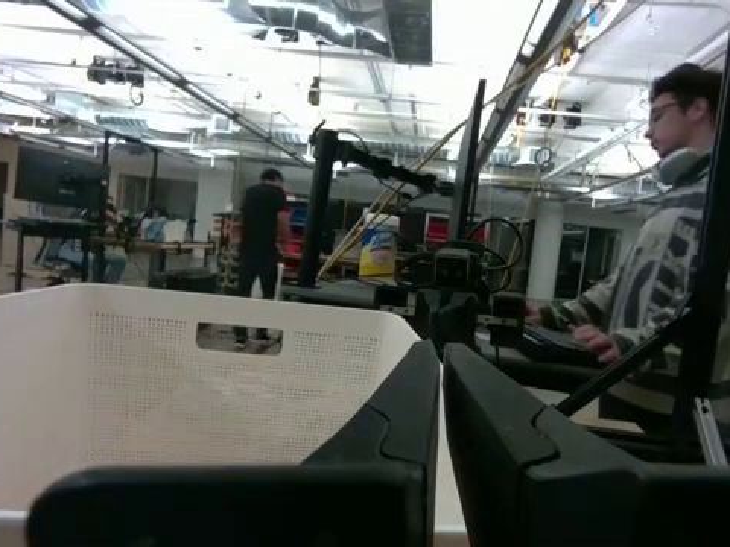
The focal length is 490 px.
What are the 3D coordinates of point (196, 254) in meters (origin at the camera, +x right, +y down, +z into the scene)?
(-1.549, -0.175, 4.676)

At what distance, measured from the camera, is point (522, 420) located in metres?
0.068

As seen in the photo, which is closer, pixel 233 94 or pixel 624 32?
pixel 624 32

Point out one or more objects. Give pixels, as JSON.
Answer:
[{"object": "person", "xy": [682, 260]}]

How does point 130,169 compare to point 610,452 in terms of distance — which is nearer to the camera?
point 610,452

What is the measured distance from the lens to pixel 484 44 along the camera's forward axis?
147.07 inches

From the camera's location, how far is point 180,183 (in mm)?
5387

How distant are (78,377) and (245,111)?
17.264 feet

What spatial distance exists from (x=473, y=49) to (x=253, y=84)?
2.342m

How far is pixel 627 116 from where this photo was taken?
4.275m

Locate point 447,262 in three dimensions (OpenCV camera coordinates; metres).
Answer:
(0.102, -0.014, 0.595)

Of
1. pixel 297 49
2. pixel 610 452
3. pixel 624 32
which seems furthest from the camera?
pixel 297 49

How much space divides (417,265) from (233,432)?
28.3 cm

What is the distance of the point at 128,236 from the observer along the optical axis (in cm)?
426.9

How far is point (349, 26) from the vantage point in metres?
3.787

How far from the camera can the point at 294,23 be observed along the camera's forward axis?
12.511ft

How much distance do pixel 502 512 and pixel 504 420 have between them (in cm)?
1.2

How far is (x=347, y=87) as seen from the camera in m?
4.993
